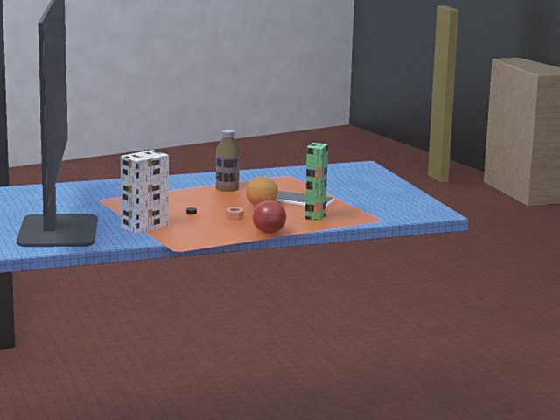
From the viewpoint of this photo, the nut at (234, 213) is 3.2 metres away.
The distance between the lens and the bottle at (227, 163) is 3.4 metres.
Judging by eye, the box at (316, 181) is 3.2 metres from the camera.
The picture puts the spot at pixel (137, 155) at a depth of 3.1 metres.
Between the spot at pixel (59, 234) and the spot at pixel (139, 144), the more distant from the lens is the spot at pixel (139, 144).
The spot at pixel (446, 70) is at a depth of 6.3 metres.
